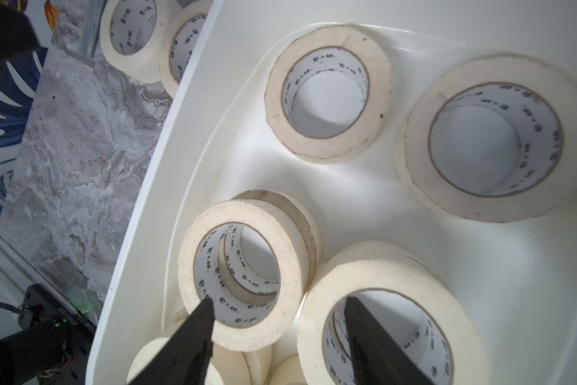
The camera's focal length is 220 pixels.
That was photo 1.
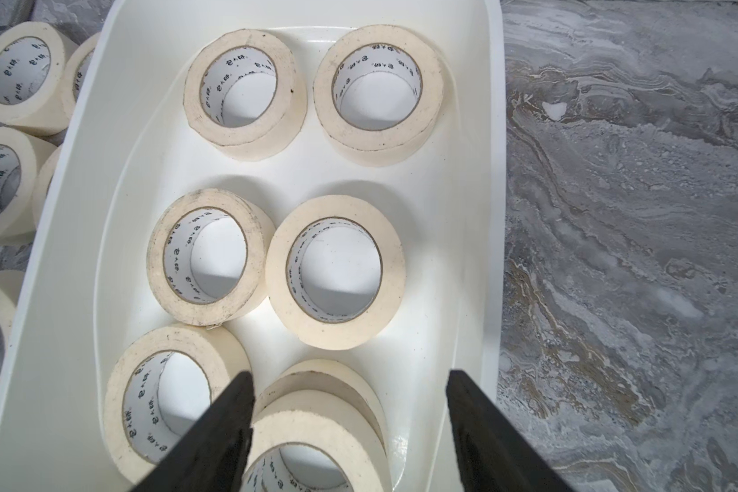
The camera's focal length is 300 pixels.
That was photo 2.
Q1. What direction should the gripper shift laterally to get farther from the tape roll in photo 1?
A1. Left

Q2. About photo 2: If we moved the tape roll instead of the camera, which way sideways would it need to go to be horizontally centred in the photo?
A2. Right

